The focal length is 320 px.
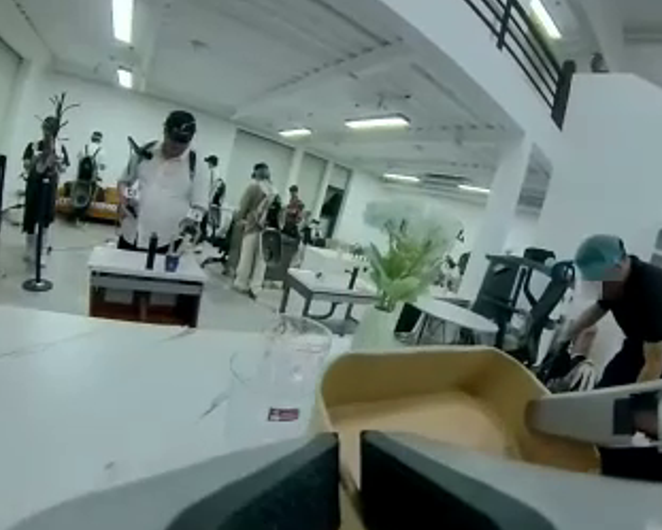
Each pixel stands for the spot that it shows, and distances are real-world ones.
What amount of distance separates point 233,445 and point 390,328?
255 mm

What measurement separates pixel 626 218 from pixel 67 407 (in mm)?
4046

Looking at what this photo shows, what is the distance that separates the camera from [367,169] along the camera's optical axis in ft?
16.398

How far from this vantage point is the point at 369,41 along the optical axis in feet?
8.530

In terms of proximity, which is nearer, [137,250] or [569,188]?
[137,250]

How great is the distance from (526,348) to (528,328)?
0.455 ft

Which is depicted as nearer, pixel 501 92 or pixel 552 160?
pixel 501 92

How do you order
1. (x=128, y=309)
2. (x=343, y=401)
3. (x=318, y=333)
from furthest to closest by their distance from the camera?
(x=128, y=309) → (x=318, y=333) → (x=343, y=401)

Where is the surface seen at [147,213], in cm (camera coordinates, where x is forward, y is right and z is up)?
(153.5, -94.5, 27.0)

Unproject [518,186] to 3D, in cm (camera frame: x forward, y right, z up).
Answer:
(297.4, 191.1, 82.4)

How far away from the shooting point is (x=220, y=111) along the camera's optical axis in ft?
15.443

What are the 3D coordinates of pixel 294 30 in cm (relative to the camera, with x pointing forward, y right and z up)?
(266.8, -35.1, 221.4)

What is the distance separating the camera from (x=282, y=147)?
16.583 ft

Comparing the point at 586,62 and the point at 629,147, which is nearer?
the point at 629,147

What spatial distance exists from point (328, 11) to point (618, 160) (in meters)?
3.260

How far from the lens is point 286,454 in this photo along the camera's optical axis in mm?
86

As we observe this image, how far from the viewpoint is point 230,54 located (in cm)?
334.5

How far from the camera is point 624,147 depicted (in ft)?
8.586

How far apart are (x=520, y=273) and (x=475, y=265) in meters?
0.739

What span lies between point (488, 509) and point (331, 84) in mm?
4005

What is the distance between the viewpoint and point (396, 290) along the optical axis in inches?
16.63

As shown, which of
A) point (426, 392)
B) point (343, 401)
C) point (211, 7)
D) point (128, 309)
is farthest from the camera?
point (211, 7)

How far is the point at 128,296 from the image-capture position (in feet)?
5.486
